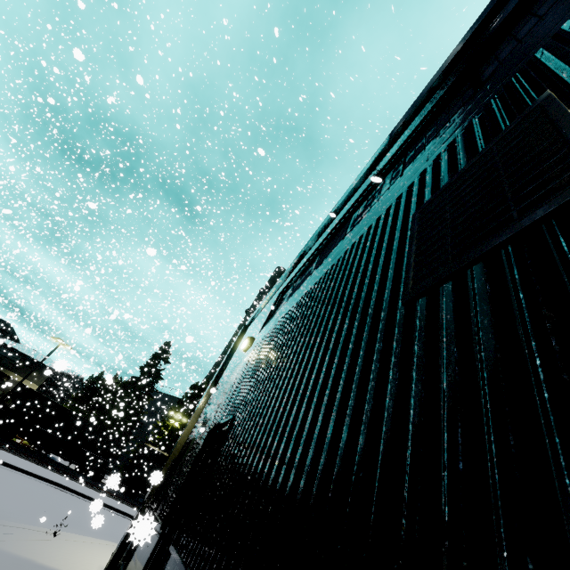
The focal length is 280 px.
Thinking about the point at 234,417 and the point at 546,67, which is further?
the point at 234,417

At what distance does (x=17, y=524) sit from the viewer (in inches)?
315

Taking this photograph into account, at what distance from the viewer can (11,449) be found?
74.9 feet

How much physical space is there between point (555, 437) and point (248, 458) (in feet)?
8.41

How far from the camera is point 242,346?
291 inches

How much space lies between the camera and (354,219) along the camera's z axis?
17.4 feet

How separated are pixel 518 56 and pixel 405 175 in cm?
125

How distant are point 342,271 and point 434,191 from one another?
1374mm

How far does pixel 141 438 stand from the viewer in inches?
1702

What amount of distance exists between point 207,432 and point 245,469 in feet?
12.1

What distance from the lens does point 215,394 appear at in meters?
8.55

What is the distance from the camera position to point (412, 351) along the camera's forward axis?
141cm

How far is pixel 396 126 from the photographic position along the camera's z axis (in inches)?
194

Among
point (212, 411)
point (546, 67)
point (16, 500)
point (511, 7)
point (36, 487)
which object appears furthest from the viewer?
point (36, 487)

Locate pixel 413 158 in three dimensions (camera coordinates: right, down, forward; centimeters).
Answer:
(180, -177, 398)

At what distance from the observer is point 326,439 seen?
1.66 meters

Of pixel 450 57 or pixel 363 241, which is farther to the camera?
pixel 450 57

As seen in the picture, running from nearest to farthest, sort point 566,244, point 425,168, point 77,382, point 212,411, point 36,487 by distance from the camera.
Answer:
point 566,244 < point 425,168 < point 212,411 < point 36,487 < point 77,382

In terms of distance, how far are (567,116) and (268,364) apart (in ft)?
12.5

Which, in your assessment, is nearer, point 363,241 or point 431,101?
point 363,241

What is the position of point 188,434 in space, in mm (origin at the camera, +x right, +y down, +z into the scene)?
(-2903, 4482, 8562)

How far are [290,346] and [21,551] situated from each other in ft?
28.5

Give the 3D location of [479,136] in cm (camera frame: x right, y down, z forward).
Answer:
(143, -109, 210)
